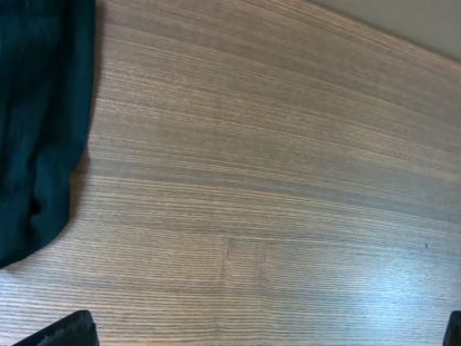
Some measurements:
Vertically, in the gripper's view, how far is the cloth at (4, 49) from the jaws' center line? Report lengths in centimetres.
5.9 cm up

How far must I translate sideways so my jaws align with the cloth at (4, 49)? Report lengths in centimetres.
17.4 cm to the left

